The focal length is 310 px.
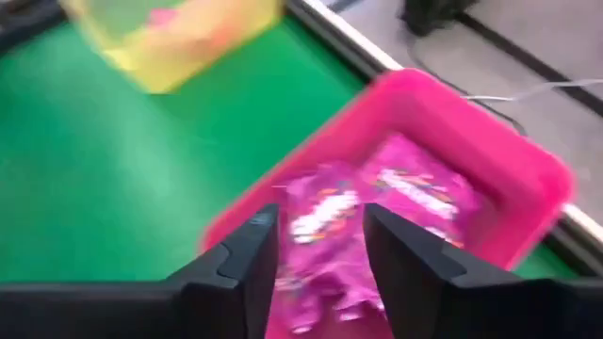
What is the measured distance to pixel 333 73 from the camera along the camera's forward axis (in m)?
0.30

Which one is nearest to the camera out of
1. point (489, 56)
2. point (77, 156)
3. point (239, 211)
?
point (239, 211)

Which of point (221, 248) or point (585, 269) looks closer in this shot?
point (221, 248)

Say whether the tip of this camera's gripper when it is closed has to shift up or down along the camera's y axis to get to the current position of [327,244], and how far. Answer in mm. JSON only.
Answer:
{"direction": "down", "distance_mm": 30}

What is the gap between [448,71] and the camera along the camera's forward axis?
1.27 metres

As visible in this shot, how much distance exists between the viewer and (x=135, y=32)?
0.35 m

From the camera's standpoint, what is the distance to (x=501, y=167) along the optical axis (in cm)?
20.1

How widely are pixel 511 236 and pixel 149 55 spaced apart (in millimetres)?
302

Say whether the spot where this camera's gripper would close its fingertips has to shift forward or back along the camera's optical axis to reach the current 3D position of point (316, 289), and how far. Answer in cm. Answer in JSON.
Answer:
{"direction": "forward", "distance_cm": 9.0}

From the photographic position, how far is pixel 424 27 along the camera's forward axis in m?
1.31

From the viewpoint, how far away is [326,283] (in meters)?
0.20

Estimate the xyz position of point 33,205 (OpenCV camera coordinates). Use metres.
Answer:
(-0.239, 0.032, 0.270)

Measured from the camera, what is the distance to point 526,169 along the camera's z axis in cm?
18.5

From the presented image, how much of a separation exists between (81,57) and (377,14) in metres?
1.41

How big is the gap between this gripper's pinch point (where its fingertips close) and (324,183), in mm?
92

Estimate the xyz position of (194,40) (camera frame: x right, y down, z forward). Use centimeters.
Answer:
(-10.0, -12.1, 28.5)

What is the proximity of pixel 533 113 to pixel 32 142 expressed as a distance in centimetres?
143.6

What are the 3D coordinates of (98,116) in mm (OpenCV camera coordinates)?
(-205, -53, 307)

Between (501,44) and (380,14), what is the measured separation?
546mm

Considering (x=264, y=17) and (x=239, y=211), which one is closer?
(x=239, y=211)

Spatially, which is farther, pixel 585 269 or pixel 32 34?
pixel 32 34

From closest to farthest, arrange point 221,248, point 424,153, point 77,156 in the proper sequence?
point 221,248 → point 424,153 → point 77,156

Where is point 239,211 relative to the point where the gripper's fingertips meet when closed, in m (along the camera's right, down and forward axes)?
(-0.047, 0.006, 0.073)

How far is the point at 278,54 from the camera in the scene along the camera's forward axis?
1.041 ft

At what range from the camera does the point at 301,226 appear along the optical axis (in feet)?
0.64

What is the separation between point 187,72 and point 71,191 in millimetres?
153

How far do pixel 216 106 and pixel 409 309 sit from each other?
0.868 ft
